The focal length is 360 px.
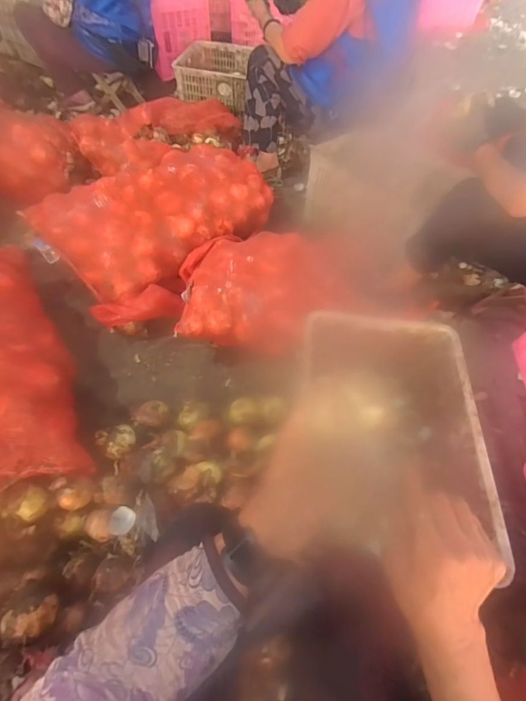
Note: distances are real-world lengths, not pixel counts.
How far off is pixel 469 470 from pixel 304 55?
1463 millimetres

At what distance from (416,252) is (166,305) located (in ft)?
2.537

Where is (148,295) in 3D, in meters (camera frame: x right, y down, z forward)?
(-0.354, -0.170, 1.099)

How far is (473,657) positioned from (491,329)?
1026 mm

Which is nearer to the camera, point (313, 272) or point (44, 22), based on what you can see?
point (313, 272)

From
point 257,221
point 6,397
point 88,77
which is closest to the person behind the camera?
point 6,397

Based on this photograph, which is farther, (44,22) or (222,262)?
(44,22)

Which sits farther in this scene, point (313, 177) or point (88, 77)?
point (88, 77)

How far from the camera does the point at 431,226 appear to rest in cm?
99.2

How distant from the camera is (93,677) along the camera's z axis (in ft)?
0.961

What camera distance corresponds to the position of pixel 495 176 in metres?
0.854

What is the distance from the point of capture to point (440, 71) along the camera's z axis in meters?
2.177

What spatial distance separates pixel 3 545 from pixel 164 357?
22.76 inches

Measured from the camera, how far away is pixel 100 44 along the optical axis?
5.480 feet

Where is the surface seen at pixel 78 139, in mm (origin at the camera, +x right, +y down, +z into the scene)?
(-755, -864, 1461)

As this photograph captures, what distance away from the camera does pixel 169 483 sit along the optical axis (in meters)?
0.785

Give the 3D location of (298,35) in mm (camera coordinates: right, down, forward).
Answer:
(125, -1120, 1267)

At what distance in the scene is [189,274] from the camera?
118.8 cm

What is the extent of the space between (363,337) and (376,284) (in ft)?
0.842

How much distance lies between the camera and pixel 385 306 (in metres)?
1.056

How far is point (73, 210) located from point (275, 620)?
1.232m

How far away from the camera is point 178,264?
116.8 cm

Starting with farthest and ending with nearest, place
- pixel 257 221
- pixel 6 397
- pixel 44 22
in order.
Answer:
pixel 44 22 → pixel 257 221 → pixel 6 397
